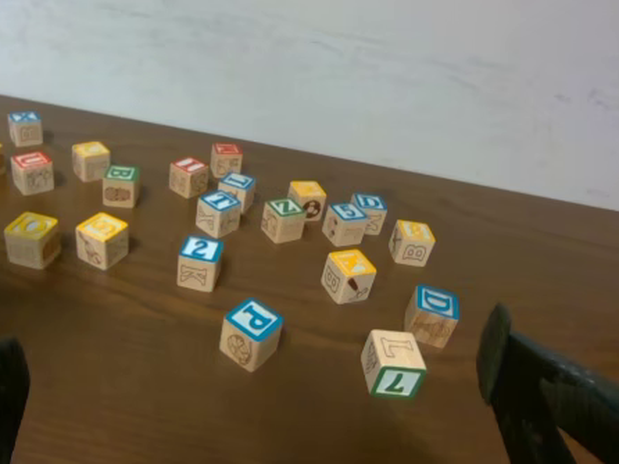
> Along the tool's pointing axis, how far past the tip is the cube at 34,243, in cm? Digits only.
22.4
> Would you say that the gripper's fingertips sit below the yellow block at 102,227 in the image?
yes
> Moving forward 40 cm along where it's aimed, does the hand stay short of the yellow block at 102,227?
no
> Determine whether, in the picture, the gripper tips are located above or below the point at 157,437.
above
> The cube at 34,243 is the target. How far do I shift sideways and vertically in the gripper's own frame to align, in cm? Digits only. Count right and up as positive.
(-16.4, -9.1)
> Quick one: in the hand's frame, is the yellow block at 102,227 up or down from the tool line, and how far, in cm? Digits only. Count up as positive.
-8.9
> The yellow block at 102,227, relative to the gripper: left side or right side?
left
